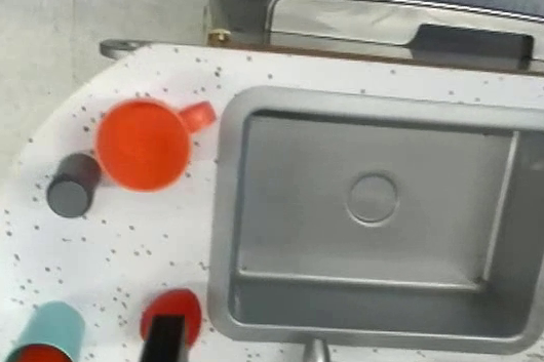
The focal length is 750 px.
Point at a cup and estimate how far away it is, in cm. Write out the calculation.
Pixel: (146, 127)
Edges: (97, 142), (191, 147)
Apparent size = sqrt((191 - 97)^2 + (147 - 142)^2) = 94 px
Actual size: about 5.6 cm
Distance = focal length * actual size / apparent size = 750 * 5.6 / 94 = 44.7 cm
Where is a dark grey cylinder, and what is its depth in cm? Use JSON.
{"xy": [73, 184], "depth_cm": 44.5}
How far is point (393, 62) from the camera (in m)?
0.48
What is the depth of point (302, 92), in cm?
48.3
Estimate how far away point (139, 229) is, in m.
0.52
